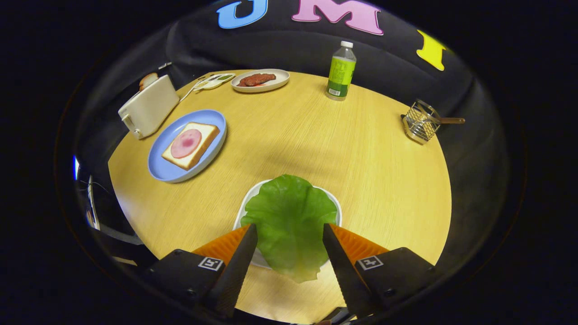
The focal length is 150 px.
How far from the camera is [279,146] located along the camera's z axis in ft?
0.889

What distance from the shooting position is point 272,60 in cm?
51.1

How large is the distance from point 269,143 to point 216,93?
0.356 m

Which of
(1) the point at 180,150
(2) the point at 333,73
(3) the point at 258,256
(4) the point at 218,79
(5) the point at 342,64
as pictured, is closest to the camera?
(3) the point at 258,256

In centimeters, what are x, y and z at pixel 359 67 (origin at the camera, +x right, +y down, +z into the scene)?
(27.0, -46.6, 41.6)

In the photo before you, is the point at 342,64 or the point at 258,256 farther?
the point at 342,64

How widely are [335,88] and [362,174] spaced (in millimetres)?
276

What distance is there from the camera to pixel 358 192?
214mm

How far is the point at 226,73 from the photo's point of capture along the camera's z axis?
1.624ft

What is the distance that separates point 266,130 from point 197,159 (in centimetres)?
15.5

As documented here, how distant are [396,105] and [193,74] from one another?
4.117 feet

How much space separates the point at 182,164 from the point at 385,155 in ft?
1.263

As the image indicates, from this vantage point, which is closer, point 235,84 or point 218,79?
point 235,84

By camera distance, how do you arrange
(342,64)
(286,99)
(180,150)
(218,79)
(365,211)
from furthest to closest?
(218,79) → (286,99) → (342,64) → (180,150) → (365,211)

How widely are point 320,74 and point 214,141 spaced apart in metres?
0.554

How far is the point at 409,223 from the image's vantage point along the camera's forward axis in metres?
0.173

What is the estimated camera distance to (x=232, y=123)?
313 millimetres

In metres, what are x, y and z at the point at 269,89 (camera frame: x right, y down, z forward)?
(-0.070, -0.271, 0.378)

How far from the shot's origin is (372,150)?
26.2cm

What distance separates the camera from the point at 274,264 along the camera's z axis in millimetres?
136

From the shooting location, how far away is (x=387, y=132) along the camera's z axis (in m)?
0.294

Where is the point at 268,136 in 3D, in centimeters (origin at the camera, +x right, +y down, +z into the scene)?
(-4.9, -7.4, 28.7)
